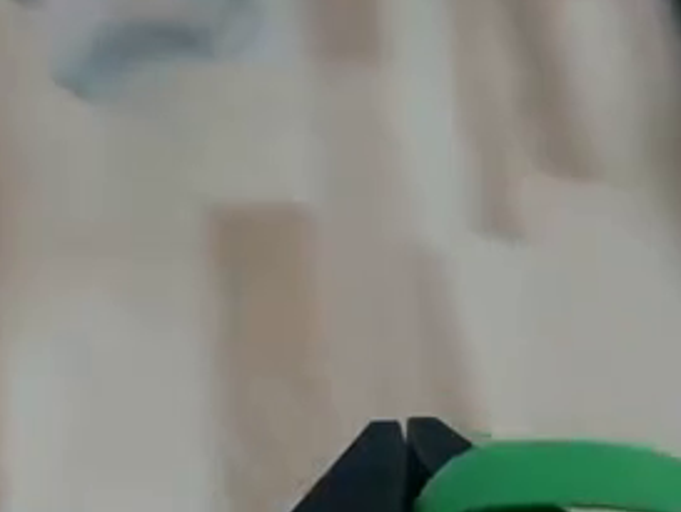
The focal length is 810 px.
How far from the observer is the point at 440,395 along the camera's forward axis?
325 mm

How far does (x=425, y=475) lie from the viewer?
0.087 metres

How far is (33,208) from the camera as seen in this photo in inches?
14.59

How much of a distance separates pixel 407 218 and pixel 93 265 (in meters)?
0.141

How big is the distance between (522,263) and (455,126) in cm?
7.7

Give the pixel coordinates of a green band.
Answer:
(609, 485)

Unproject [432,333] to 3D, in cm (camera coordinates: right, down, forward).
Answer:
(3.8, 3.3, 33.8)

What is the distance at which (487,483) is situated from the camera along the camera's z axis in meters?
0.083

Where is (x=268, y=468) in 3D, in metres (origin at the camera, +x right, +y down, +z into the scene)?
(-0.029, 0.084, 0.313)

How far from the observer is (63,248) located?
14.20 inches

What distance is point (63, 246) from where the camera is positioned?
0.361 m

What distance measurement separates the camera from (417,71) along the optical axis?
1.317 ft

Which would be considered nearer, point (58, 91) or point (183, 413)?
point (183, 413)

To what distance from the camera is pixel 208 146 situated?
1.259 ft

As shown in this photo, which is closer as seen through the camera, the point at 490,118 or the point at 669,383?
the point at 669,383

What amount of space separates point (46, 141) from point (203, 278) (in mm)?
109

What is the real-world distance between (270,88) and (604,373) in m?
0.204

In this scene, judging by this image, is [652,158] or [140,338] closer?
[140,338]
